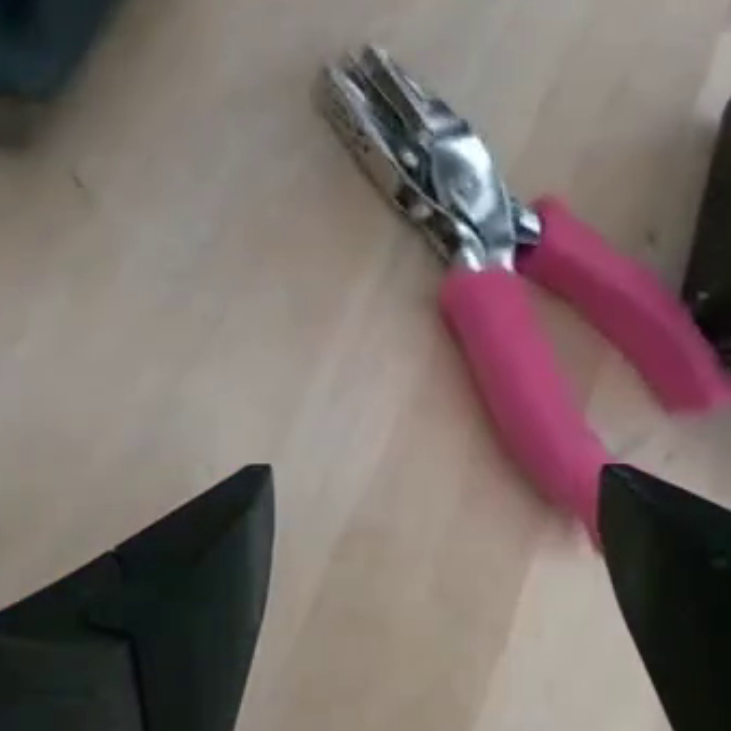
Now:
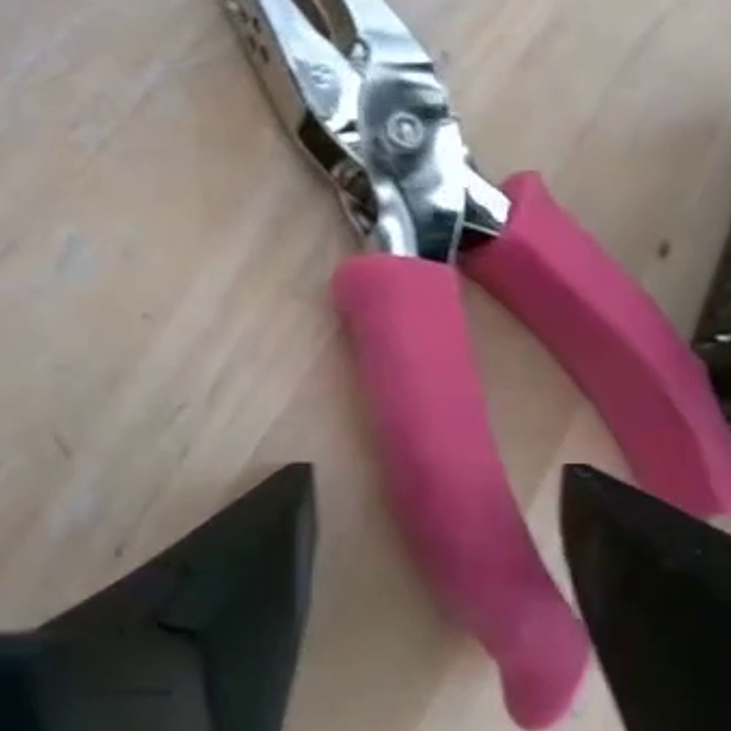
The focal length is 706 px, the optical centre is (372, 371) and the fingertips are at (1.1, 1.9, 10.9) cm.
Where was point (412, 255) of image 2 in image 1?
[485, 268]
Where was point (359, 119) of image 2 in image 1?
[435, 182]
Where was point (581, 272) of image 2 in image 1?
[598, 262]
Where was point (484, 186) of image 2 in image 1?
[521, 210]
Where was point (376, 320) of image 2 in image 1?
[468, 315]
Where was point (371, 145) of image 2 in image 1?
[447, 198]
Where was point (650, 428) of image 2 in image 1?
[661, 359]
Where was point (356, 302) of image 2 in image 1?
[453, 305]
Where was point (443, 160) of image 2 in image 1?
[494, 199]
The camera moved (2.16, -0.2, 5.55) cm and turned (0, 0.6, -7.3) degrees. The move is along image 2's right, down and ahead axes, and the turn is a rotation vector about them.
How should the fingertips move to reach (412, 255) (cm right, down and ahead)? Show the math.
Match in image 1: (485, 268)
Lens distortion: small
With the camera's turn undone = (485, 268) rotated by (0, -0.6, 7.3) degrees = (490, 283)
Shift in x = 490 - 412 = 78 px
Pixels from centre = 490 - 372 = 118 px
Depth = (focal length × move right - pixels from centre × move ahead) / shift = (706 × 2.16 - 118 × 5.55) / 78 = (1524.96 - 654.9) / 78 = 870.06 / 78 = 11.2 cm
Right of the camera = (x - centre x) × depth / focal length = (412 - 372) × 11.2 / 706 = 0.6 cm
Down from the camera = (y - centre y) × depth / focal length = (255 - 371) × 11.2 / 706 = -1.8 cm
From the fingertips = (right, down, depth) - fingertips = (0.6, -1.8, 11.2) - (1.1, 1.9, 10.9) = (-0.5, -3.7, 0.3) cm
Between the fingers? no
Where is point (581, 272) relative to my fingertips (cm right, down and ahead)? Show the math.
Match in image 1: (598, 262)
Lens distortion: small
With the camera's turn undone = (598, 262) rotated by (0, -0.6, 7.3) degrees = (602, 291)
Shift in x = 602 - 581 = 21 px
Pixels from centre = 602 - 372 = 230 px
Depth = (focal length × move right - pixels from centre × move ahead) / shift = (706 × 2.16 - 230 × 5.55) / 21 = (1524.96 - 1276.5) / 21 = 248.46 / 21 = 11.8 cm
Right of the camera = (x - centre x) × depth / focal length = (581 - 372) × 11.8 / 706 = 3.5 cm
Down from the camera = (y - centre y) × depth / focal length = (272 - 371) × 11.8 / 706 = -1.7 cm
From the fingertips = (right, down, depth) - fingertips = (3.5, -1.7, 11.8) - (1.1, 1.9, 10.9) = (2.4, -3.6, 0.9) cm
Between the fingers? no
